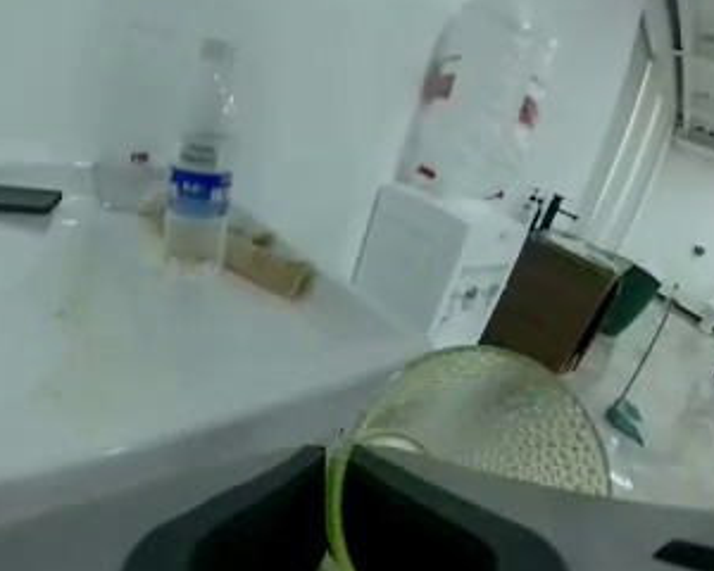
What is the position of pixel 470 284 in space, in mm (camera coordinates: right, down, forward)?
(266, -2, 831)

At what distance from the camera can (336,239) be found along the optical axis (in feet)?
2.917

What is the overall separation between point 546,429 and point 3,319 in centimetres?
41.0

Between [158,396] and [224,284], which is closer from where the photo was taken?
[158,396]

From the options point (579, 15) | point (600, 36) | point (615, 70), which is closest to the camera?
point (579, 15)

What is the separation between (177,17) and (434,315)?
0.760 metres

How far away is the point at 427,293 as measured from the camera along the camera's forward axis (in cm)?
82.7

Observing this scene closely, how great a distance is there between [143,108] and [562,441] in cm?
62.6

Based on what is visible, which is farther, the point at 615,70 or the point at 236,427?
the point at 615,70

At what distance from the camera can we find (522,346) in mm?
1493

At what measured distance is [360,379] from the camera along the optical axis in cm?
26.3

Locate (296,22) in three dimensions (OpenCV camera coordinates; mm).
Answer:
(-102, -471, 546)

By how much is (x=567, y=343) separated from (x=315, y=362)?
1432mm

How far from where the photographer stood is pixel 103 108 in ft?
1.384

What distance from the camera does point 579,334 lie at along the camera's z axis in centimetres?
135.4

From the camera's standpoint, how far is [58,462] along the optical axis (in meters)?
0.143

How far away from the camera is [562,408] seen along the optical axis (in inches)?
5.07

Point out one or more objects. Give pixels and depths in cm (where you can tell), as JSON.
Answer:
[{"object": "water bottle", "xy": [198, 177]}, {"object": "dark phone", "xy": [1, 203], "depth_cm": 30.4}, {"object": "pale green bowl", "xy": [508, 419], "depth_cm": 13.4}]
